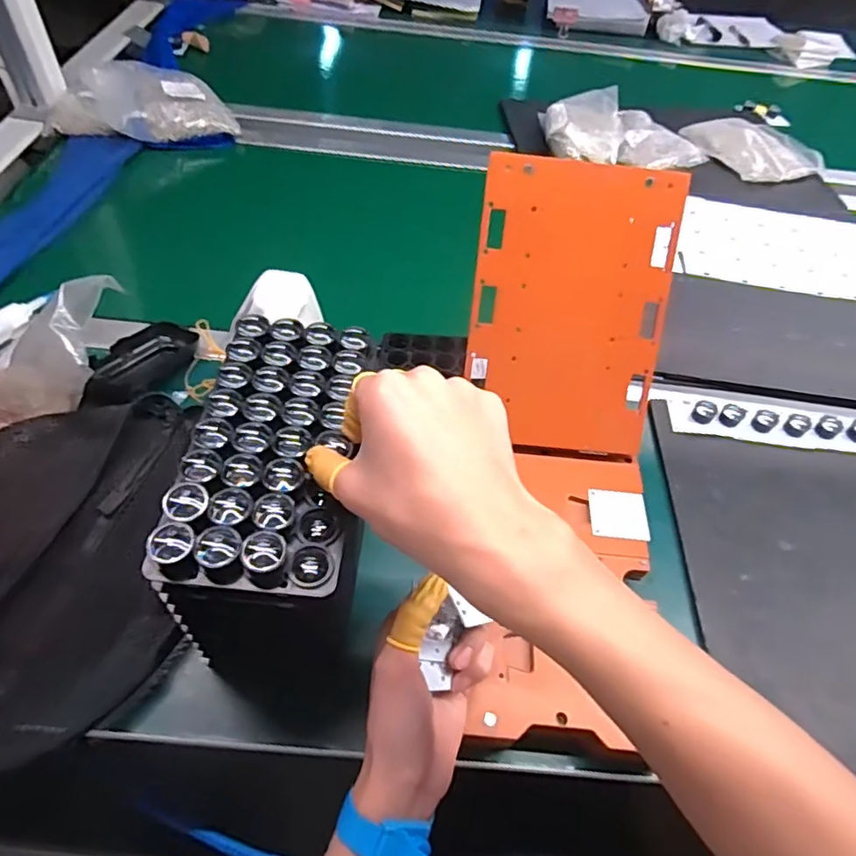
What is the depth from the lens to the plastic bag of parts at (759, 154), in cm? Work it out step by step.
Opposite edges: (702, 122), (820, 176)
Actual size across the line of sight ≈ 20.9 cm
Size in the image = √((820 − 702)² + (176 − 122)²) = 130 px
Focal length ≈ 580 px
Depth = focal length × actual size ÷ size in the image = 580 × 20.9 ÷ 130 = 93.2 cm
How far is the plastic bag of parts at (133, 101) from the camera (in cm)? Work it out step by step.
Opposite edges: (52, 108), (240, 128)
Actual size across the line of sight ≈ 28.5 cm
Size in the image = √((240 − 52)² + (128 − 108)²) = 189 px
Depth = focal length × actual size ÷ size in the image = 580 × 28.5 ÷ 189 = 87.5 cm
